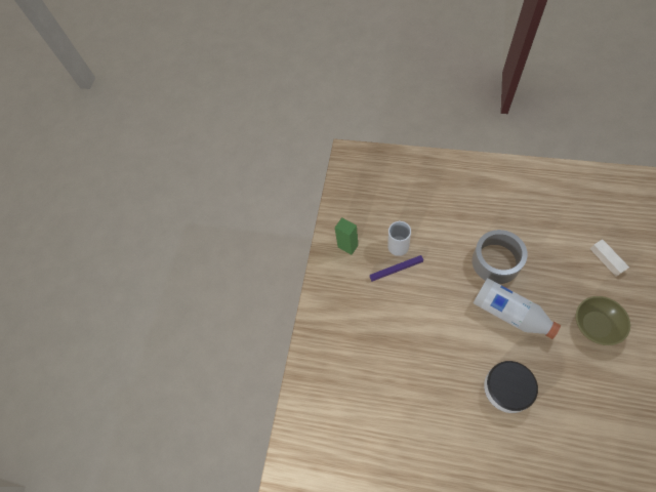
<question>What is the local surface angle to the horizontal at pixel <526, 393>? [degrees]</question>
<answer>0 deg</answer>
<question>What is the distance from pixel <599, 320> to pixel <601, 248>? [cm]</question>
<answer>14.3 centimetres</answer>
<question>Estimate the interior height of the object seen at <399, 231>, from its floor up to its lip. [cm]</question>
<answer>6.0 centimetres</answer>
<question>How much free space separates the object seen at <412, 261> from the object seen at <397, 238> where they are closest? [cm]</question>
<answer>1.8 centimetres</answer>
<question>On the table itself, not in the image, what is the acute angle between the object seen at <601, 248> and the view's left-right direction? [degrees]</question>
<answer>60 deg</answer>
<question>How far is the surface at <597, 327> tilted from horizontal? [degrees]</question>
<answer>0 deg</answer>
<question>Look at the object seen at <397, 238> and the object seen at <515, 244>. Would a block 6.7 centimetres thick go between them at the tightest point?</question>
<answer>Yes</answer>
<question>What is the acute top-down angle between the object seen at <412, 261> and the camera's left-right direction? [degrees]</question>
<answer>20 deg</answer>
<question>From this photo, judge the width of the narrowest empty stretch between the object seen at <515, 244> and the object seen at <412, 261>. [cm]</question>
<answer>9.6 centimetres</answer>
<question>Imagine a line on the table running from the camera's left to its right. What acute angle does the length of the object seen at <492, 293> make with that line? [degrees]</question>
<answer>34 deg</answer>
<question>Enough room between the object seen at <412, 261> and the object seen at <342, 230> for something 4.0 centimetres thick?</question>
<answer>Yes</answer>
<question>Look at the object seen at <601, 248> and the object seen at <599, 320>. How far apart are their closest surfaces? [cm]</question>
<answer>6.7 centimetres</answer>
